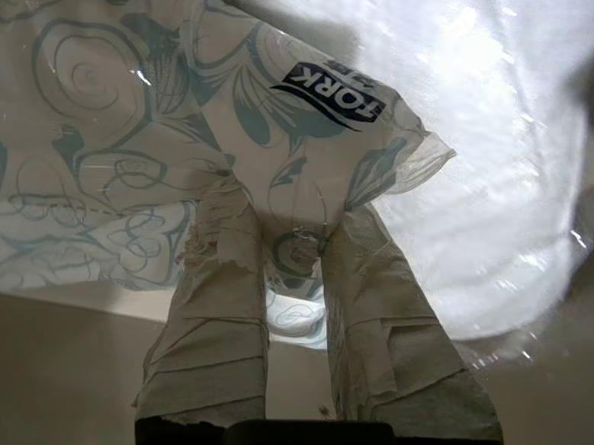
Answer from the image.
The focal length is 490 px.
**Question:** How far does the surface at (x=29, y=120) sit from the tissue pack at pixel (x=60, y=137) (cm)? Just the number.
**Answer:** 1.2

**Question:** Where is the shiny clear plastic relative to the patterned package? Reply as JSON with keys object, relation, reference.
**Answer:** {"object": "shiny clear plastic", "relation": "next to", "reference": "patterned package"}

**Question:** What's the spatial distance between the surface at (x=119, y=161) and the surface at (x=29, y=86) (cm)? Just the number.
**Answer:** 3.9

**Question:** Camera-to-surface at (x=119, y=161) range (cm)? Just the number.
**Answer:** 17.2

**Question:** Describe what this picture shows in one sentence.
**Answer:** A gripper with two fingers wrapped in worn beige tape is at a patterned Tork plastic package, with shiny clear plastic wrap to the right.

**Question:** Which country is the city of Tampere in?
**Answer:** Finland

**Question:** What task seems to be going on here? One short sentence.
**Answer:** The gripper seems to be picking up or handling a plastic-wrapped package.

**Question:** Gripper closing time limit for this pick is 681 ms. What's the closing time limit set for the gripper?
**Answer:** 681 ms

